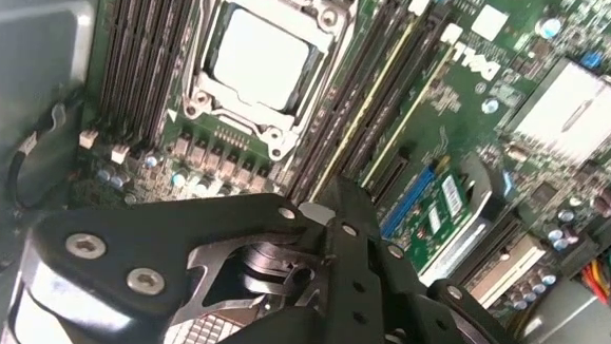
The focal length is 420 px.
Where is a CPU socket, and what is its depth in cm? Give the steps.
Location: (273, 39)
Edges: (192, 48), (331, 78)
Span in pixels = √((331 − 192)² + (78 − 48)²) = 142 px
Real span ≈ 7.7 cm
Distance = focal length × real span ÷ span in pixels = 420 × 7.7 ÷ 142 = 22.8 cm
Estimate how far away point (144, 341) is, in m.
0.072
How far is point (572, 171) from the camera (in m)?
0.241
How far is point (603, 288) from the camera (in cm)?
23.5
